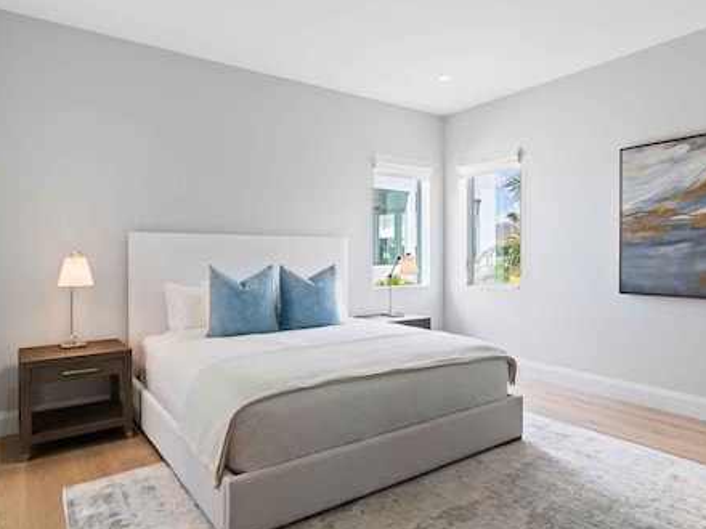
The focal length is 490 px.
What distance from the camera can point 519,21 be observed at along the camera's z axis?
323cm

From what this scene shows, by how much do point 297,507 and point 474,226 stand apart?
12.6ft

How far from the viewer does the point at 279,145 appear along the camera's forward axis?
4.34 metres

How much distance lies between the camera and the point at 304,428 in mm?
2157

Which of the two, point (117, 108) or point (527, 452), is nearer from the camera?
point (527, 452)

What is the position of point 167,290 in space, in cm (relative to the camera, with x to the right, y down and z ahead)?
(-135, 19, 364)

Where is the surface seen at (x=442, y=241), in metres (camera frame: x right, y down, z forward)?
(1.00, -0.26, 5.49)

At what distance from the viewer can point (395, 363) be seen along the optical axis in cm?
257

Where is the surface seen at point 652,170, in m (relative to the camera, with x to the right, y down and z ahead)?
(2.23, -0.70, 3.63)

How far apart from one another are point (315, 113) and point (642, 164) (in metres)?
2.76

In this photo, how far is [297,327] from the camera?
3622 mm

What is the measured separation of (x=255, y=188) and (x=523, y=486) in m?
2.99

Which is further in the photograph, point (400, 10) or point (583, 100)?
point (583, 100)

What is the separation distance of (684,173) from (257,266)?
10.7 ft

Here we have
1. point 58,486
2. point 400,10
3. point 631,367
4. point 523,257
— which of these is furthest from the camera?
point 523,257

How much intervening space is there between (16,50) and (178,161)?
1174 mm

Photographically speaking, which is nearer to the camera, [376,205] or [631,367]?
[631,367]

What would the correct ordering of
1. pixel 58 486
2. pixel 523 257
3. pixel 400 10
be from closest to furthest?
pixel 58 486 < pixel 400 10 < pixel 523 257

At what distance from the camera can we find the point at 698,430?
10.6 ft

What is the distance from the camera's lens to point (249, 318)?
3.39 m

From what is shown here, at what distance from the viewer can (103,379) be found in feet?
11.4

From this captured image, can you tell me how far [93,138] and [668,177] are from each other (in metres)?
4.10

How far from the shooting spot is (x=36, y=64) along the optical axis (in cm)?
330
